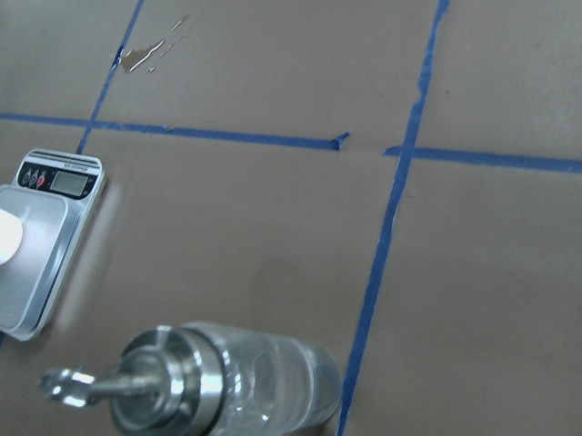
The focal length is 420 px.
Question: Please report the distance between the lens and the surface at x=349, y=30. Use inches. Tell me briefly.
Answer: Roughly 16 inches.

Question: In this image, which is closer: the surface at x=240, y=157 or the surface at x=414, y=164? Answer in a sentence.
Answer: It's the surface at x=414, y=164.

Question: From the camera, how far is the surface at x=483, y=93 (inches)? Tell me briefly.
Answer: Around 13 inches.

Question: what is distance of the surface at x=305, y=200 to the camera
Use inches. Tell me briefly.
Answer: Around 15 inches.

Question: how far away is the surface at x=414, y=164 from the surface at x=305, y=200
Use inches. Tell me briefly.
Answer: About 4 inches apart.

